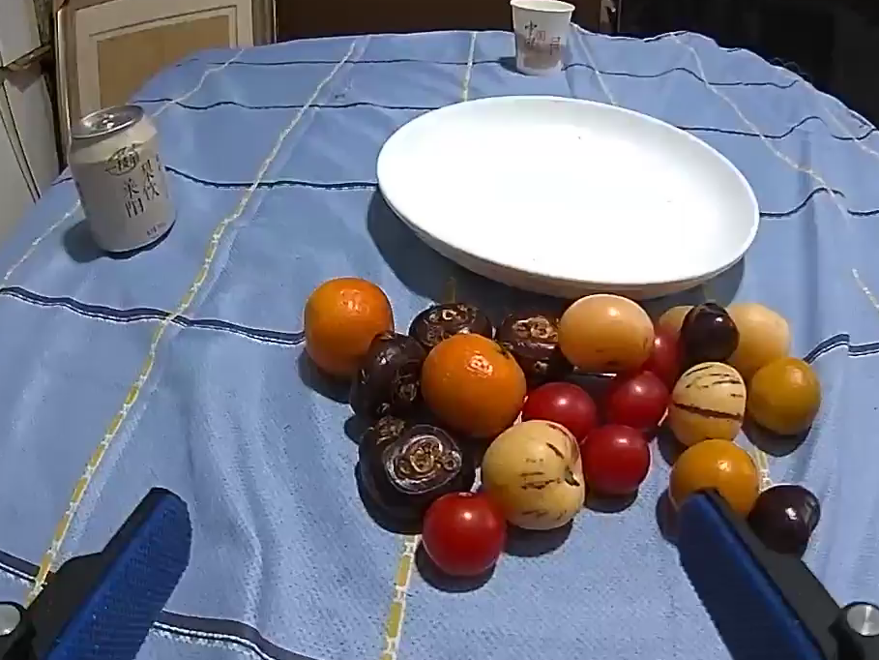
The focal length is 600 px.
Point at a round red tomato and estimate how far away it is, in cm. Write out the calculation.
Position in the image: (465, 527)
Edge pixels: (422, 534), (506, 534)
Size in pixels = 506 − 422 = 84 px
Actual size ≈ 3.0 cm
Depth = focal length × actual size ÷ size in pixels = 600 × 3.0 ÷ 84 = 21.4 cm
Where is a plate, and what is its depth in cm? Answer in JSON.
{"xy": [550, 195], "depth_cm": 40.5}
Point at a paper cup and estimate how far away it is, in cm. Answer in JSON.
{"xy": [540, 20], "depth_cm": 58.4}
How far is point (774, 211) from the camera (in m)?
0.413
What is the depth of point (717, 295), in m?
0.336
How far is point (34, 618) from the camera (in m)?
0.064
